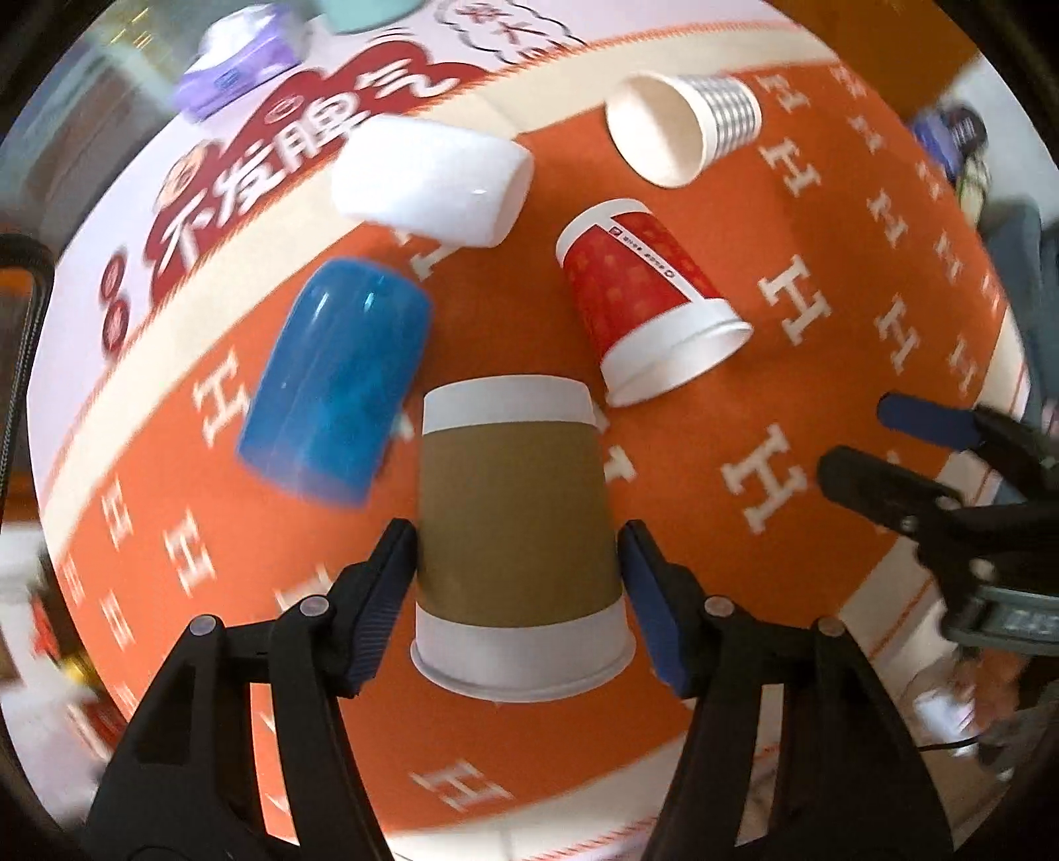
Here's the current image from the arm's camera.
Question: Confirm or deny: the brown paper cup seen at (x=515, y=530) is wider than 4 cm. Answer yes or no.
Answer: Yes

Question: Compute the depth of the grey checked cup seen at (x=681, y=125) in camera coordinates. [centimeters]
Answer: 16.9 cm

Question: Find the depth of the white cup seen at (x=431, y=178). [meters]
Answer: 0.169 m

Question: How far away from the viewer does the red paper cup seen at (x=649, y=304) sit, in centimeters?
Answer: 14.5 cm

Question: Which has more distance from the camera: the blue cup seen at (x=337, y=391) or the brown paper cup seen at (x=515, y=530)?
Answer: The blue cup

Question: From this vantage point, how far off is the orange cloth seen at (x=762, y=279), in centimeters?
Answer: 20.9 cm

